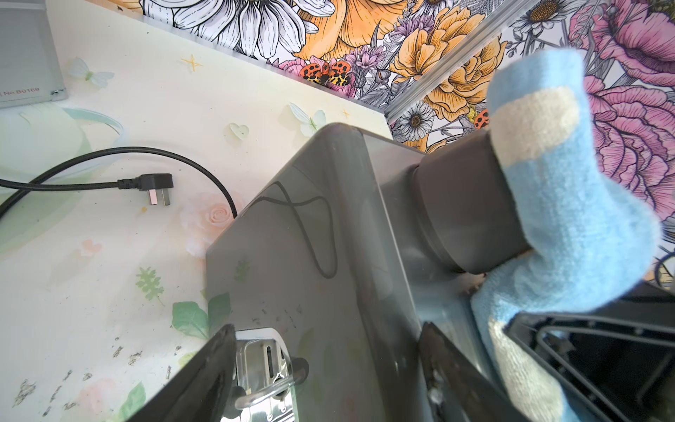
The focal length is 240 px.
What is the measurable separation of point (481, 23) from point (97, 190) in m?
0.879

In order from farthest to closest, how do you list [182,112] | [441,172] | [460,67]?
1. [460,67]
2. [182,112]
3. [441,172]

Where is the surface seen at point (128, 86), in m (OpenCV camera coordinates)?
(-0.289, -0.158, 0.339)

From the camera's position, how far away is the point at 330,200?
0.120 meters

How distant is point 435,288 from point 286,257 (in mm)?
87

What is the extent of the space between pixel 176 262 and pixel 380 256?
286 mm

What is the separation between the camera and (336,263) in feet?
0.375

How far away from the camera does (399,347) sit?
0.311ft

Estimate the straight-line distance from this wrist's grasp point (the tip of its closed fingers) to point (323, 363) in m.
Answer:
0.034

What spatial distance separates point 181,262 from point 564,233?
1.140 ft

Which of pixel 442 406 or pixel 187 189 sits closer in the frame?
pixel 442 406

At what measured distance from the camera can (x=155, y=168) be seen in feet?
1.046

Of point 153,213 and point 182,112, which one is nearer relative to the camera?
point 153,213

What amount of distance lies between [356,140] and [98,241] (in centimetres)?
30.4

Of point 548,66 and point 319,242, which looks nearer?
point 548,66

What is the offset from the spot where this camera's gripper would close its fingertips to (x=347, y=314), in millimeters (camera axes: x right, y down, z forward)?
(8, -3, 13)

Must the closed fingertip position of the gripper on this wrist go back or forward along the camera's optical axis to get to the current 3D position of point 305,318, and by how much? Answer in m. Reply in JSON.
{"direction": "forward", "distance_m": 0.037}

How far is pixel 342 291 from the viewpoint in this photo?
110mm

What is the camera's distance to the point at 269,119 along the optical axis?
0.483 meters

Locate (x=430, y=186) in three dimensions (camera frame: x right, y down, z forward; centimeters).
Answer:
(5.4, -0.9, 12.7)

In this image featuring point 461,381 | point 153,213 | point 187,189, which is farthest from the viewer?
point 187,189

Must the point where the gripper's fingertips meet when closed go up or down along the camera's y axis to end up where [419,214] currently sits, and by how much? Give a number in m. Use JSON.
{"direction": "up", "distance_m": 0.045}

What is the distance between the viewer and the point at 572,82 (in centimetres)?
8.0

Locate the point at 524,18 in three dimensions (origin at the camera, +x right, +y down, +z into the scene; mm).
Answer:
(486, -433, 589)

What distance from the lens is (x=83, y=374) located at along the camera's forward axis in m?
0.217

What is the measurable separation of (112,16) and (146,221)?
0.322 meters

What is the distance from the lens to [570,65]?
80mm
